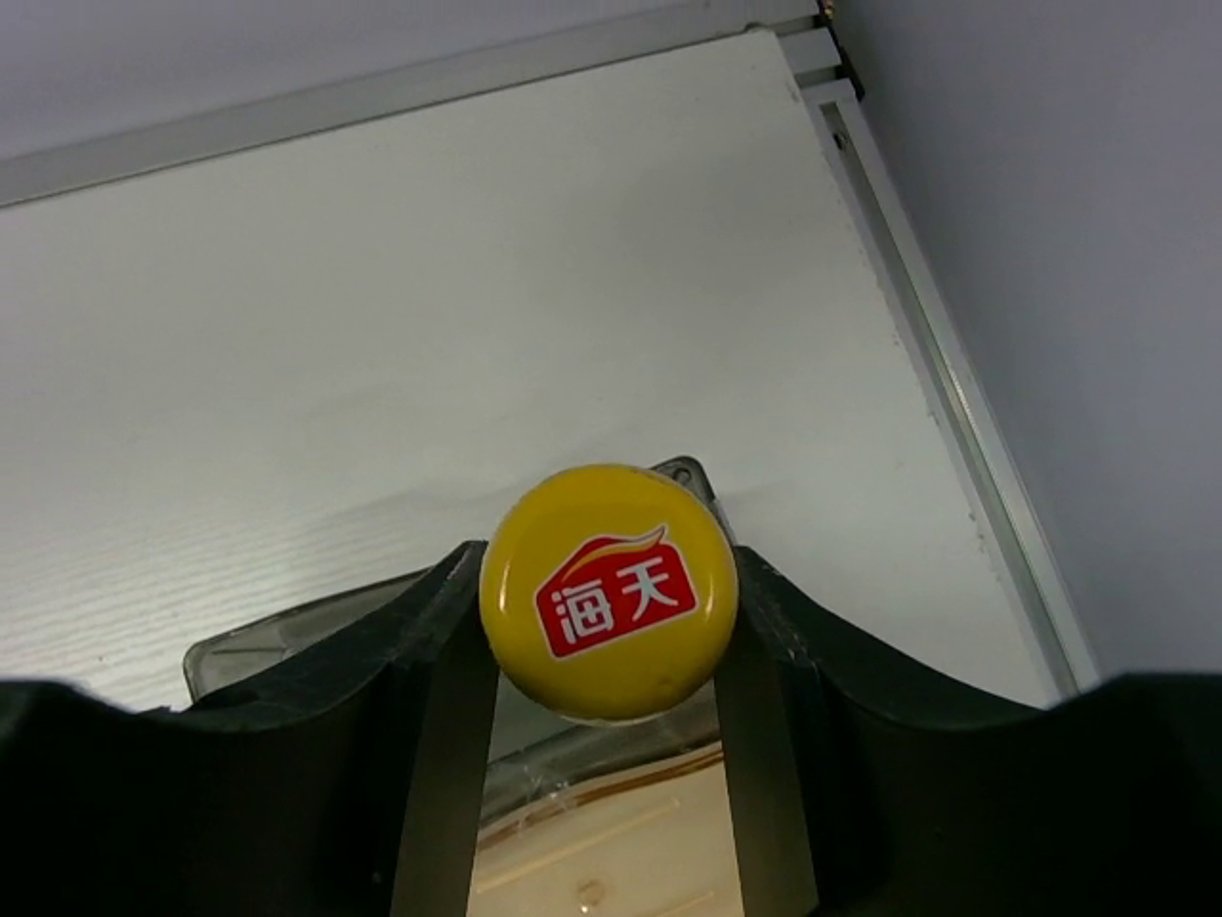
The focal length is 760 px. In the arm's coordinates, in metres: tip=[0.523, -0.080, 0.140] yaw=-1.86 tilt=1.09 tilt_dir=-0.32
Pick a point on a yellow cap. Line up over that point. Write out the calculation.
Yellow cap: pixel (608, 583)
Going straight down, the gripper lands at: (604, 560)
Error right in the picture ≈ -0.002 m
Error up in the picture ≈ -0.008 m
Picture right, in the arm's axes = (cos(yaw), sin(yaw)) = (cos(-1.86), sin(-1.86)) = (-0.285, -0.958)
Picture up, in the arm's axes = (-sin(yaw), cos(yaw)) = (0.958, -0.285)
Move = error right · picture right + error up · picture up = -0.002 · (-0.285, -0.958) + (-0.008) · (0.958, -0.285) = (-0.007, 0.004) m
New position = tip + move = (0.523, -0.080) + (-0.007, 0.004) = (0.516, -0.076) m
Length of the move = √((-0.007)² + 0.004²) = 0.008 m
Lined up before moving (within 0.02 m)? 0.008 < 0.02, so yes
